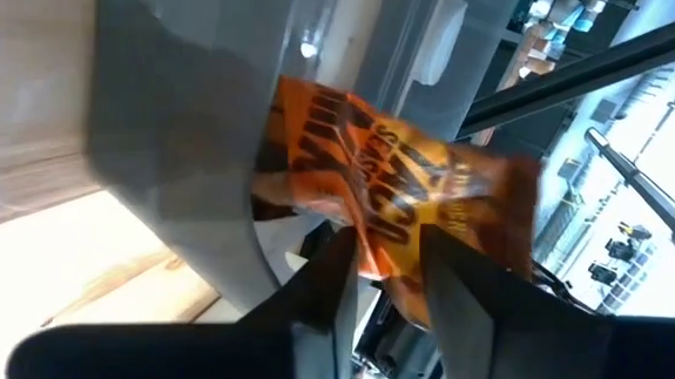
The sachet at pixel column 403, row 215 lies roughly 0.012 m from the fingertips.
